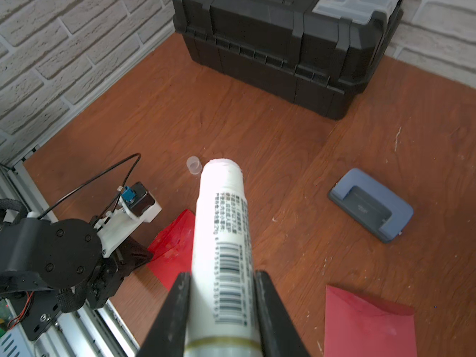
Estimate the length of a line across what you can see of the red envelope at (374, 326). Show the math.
Real size ≈ 11.6 cm
Edge pixels: (324, 326), (414, 326)
Apparent size = 414 - 324 = 90 px
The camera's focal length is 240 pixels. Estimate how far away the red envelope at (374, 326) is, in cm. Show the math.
Distance = focal length * real size / apparent size = 240 * 11.6 / 90 = 30.9 cm
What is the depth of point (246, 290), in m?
0.08
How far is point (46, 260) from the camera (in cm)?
22.5
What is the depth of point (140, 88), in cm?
60.1
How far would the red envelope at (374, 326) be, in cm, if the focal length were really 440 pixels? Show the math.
Distance = focal length * real size / apparent size = 440 * 11.6 / 90 = 56.7 cm
